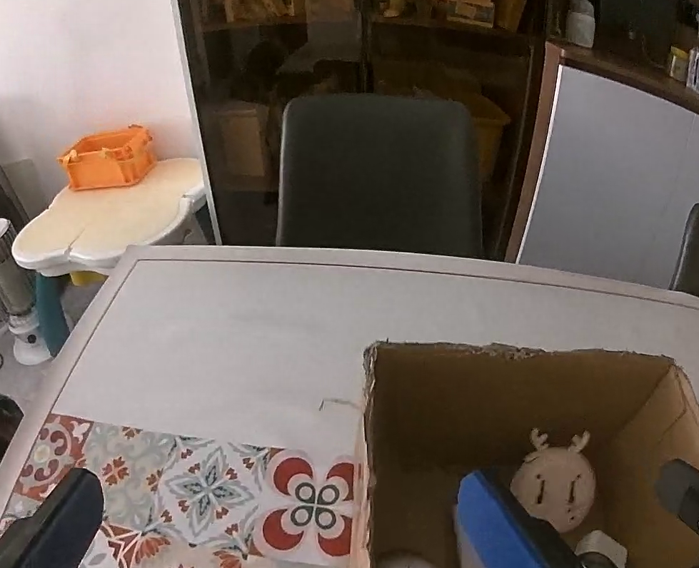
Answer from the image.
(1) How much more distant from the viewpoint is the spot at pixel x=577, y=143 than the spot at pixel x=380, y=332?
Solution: Around 408 mm, I think.
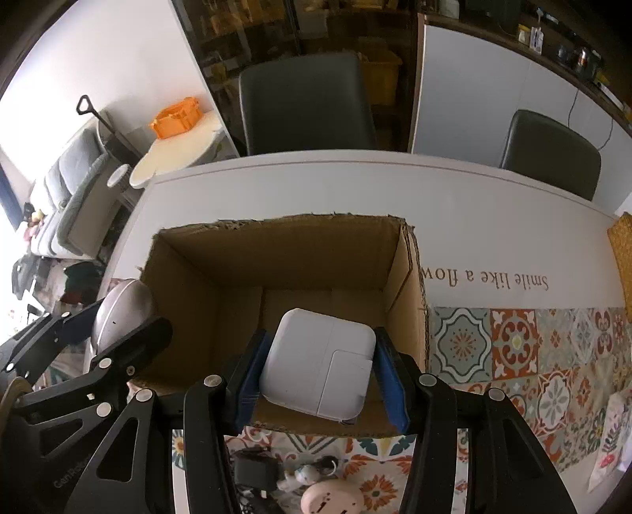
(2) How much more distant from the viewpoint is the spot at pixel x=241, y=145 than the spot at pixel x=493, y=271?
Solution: Around 794 mm, I think.
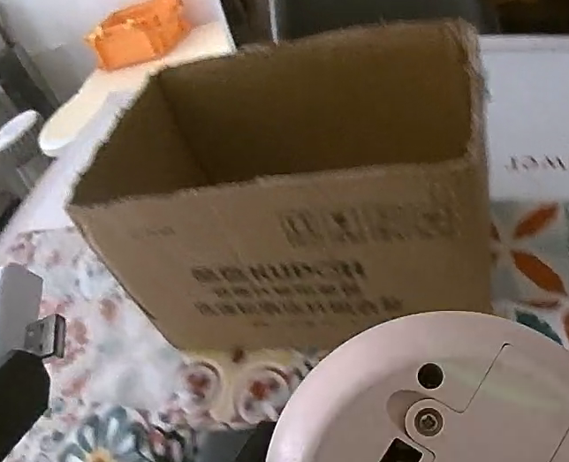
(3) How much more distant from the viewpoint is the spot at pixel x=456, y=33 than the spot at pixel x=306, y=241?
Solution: Around 44 mm, I think.
